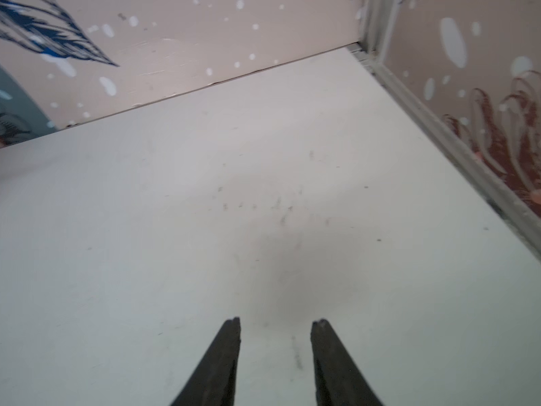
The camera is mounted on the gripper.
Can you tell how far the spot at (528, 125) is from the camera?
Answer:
Estimated at 10.6 in.
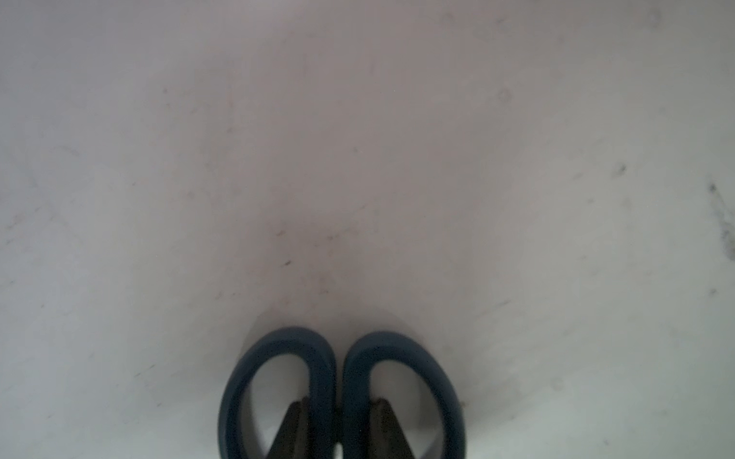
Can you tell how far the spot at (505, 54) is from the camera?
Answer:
Estimated at 3.2 in.
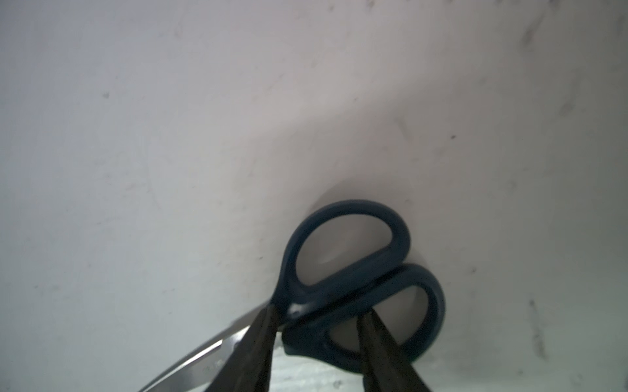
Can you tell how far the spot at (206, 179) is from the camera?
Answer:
Estimated at 4.3 in.
